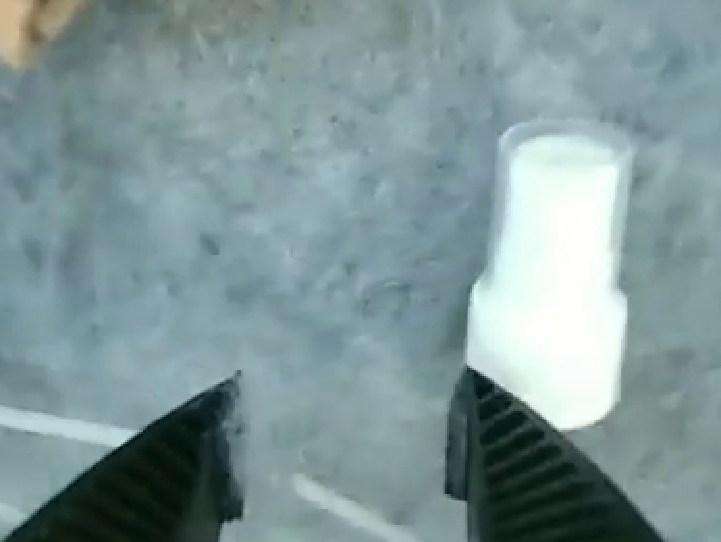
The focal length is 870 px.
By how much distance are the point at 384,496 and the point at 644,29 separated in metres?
0.09

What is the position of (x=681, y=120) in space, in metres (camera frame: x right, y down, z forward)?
(0.046, -0.021, 0.129)

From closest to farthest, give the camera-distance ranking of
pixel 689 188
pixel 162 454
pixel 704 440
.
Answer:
pixel 162 454
pixel 689 188
pixel 704 440

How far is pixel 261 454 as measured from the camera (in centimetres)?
15.5

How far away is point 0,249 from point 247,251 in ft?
0.12

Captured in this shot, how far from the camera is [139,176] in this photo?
12.6cm

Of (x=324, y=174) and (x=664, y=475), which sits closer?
(x=324, y=174)

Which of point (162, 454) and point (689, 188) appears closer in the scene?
point (162, 454)

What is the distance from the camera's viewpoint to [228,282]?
13.6cm

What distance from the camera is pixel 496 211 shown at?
0.13 meters

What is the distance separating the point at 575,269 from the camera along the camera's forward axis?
129 mm

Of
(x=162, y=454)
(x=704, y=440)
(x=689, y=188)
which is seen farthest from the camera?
(x=704, y=440)

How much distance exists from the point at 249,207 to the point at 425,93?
31mm

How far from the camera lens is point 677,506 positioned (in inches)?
6.63

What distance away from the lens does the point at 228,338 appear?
0.14 meters

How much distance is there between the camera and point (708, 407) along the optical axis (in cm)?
15.7

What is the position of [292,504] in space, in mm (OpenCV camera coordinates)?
(-13, 43, 161)

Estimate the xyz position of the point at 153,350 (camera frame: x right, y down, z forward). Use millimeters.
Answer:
(-34, 13, 141)

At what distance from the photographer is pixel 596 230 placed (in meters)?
0.13

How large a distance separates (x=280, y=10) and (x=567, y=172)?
0.04m

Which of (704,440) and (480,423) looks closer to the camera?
(480,423)

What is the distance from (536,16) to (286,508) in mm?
97

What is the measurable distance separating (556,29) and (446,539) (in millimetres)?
97
